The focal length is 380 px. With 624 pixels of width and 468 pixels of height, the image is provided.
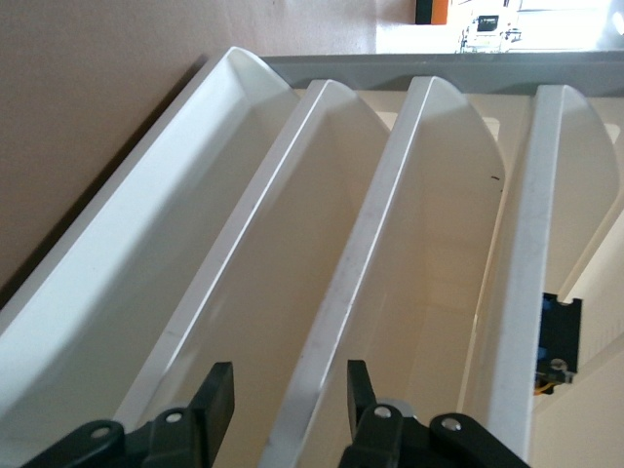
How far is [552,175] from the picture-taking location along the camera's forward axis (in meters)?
0.168

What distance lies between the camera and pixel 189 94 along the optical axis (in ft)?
0.745

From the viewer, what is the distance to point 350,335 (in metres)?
0.157

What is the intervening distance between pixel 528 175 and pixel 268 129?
0.582 ft

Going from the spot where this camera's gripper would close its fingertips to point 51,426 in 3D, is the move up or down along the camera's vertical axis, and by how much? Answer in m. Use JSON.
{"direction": "down", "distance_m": 0.030}

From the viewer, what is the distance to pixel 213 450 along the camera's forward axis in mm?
131

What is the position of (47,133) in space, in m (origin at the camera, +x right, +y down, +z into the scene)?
(-0.129, -0.051, 0.180)

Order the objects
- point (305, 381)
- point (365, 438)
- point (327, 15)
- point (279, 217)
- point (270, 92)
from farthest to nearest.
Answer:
point (327, 15) > point (270, 92) > point (279, 217) > point (305, 381) > point (365, 438)

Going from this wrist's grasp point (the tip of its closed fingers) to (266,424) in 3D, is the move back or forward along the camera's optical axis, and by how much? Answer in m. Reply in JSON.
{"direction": "forward", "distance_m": 0.059}

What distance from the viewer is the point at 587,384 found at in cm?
26.5

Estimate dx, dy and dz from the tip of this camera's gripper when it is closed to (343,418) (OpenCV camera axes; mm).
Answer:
(23, 18, 2)

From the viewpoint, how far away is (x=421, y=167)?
0.234 meters

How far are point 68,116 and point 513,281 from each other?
8.60 inches

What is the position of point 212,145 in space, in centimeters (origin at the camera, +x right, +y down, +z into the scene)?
(-6.7, -6.0, 24.5)

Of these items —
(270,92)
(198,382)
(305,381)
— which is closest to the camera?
(305,381)

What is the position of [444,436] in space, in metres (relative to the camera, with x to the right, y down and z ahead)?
(0.035, 0.054, 0.102)

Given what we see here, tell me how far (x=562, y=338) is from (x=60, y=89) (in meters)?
0.273

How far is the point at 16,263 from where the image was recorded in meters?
0.177

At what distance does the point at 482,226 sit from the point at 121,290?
238mm

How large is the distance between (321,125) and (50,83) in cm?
13.8

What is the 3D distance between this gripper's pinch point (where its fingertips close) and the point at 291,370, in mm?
83

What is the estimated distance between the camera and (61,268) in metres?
0.180

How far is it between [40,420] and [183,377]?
8.3cm

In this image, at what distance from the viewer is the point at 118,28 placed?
20.3 centimetres

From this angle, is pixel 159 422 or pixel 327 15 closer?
pixel 159 422

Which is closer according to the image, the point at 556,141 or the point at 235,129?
the point at 556,141
